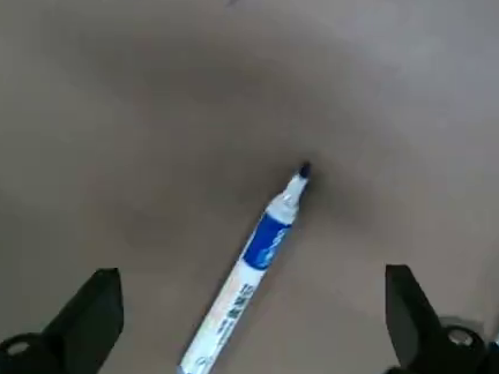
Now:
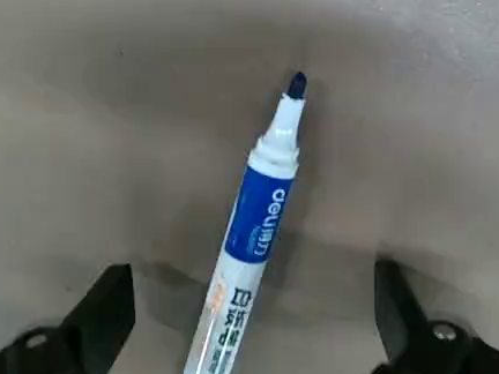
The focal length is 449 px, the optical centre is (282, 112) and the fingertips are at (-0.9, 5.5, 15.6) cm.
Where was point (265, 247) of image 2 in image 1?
[267, 261]
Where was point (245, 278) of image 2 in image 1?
[251, 278]
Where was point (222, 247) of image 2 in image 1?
[240, 257]
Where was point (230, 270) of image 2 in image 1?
[242, 272]
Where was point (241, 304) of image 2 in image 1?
[246, 293]
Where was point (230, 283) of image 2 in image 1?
[241, 280]
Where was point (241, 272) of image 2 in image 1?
[249, 274]
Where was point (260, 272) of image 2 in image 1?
[261, 276]
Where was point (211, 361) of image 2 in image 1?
[219, 327]
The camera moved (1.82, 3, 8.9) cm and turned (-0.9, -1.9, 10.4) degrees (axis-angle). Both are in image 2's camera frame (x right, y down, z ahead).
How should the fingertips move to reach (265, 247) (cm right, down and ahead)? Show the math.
Same point in image 1: (267, 261)
Lens distortion: small
Corrected for the turn = (267, 261) rotated by (0.9, 1.9, -10.4) degrees = (308, 252)
Disparity in x = 308 - 265 = 43 px
Pixels from centre = 308 - 282 = 26 px
Depth = (focal length * move right - pixels from centre * move ahead) / disparity = (449 * 1.82 - 26 * 8.9) / 43 = (817.18 - 231.4) / 43 = 585.78 / 43 = 13.6 cm
Right of the camera = (x - centre x) * depth / focal length = (265 - 282) * 13.6 / 449 = -0.5 cm
Down from the camera = (y - centre y) * depth / focal length = (247 - 112) * 13.6 / 449 = 4.1 cm
From the fingertips = (right, down, depth) - fingertips = (-0.5, 4.1, 13.6) - (-0.9, 5.5, 15.6) = (0.4, -1.4, -2.0) cm
Would closing now pinch that exact spot? maybe
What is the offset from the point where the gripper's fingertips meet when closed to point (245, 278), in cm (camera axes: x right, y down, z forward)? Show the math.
Same point in image 1: (251, 278)
Lens distortion: small
Corrected for the turn = (251, 278) rotated by (0.9, 1.9, -10.4) degrees = (296, 271)
Disparity in x = 296 - 245 = 51 px
Pixels from centre = 296 - 282 = 14 px
Depth = (focal length * move right - pixels from centre * move ahead) / disparity = (449 * 1.82 - 14 * 8.9) / 51 = (817.18 - 124.6) / 51 = 692.58 / 51 = 13.6 cm
Right of the camera = (x - centre x) * depth / focal length = (245 - 282) * 13.6 / 449 = -1.1 cm
Down from the camera = (y - centre y) * depth / focal length = (278 - 112) * 13.6 / 449 = 5.0 cm
From the fingertips = (right, down, depth) - fingertips = (-1.1, 5.0, 13.6) - (-0.9, 5.5, 15.6) = (-0.2, -0.5, -2.0) cm
Would closing now pinch that exact spot? yes
